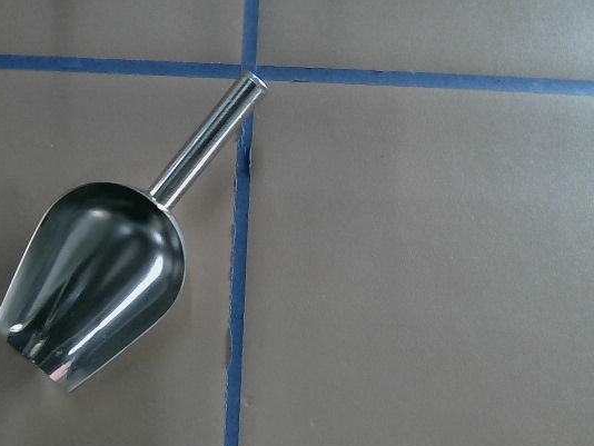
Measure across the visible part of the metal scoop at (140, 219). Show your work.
Actual span ≈ 23.3 cm
Endpoints: (27, 357), (257, 78)
Span in the image = √((257 − 27)² + (357 − 78)²) = 362 px
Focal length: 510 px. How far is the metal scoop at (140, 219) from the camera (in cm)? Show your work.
Depth = focal length × actual span / span in the image = 510 × 23.3 / 362 = 32.8 cm
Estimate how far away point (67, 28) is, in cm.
35.3
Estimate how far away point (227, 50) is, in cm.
35.4
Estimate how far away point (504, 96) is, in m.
0.356
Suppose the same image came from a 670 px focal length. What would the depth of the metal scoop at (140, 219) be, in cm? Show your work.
Depth = focal length × actual span / span in the image = 670 × 23.3 / 362 = 43.1 cm
